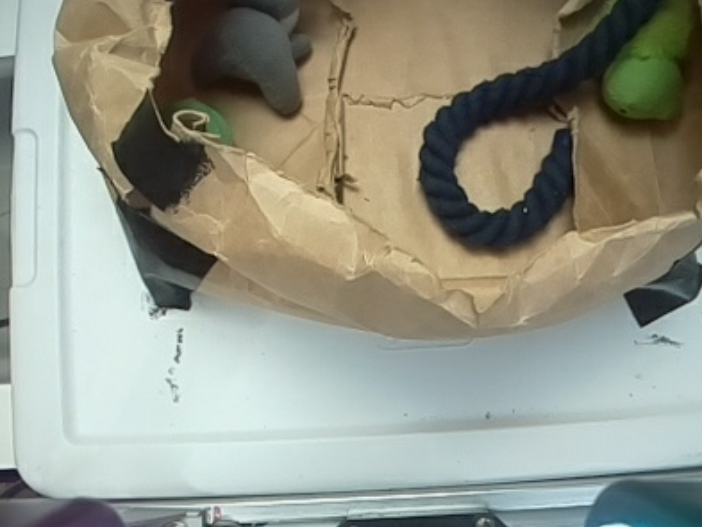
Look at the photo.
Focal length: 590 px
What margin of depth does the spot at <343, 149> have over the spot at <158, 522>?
approximately 39 millimetres
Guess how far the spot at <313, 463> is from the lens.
approximately 263 millimetres
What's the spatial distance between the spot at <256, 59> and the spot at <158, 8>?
approximately 72 millimetres
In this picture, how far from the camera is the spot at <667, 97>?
approximately 276 millimetres
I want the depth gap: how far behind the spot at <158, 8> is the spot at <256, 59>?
approximately 68 millimetres
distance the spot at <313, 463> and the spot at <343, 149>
approximately 150 millimetres
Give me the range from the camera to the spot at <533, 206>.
approximately 278 millimetres
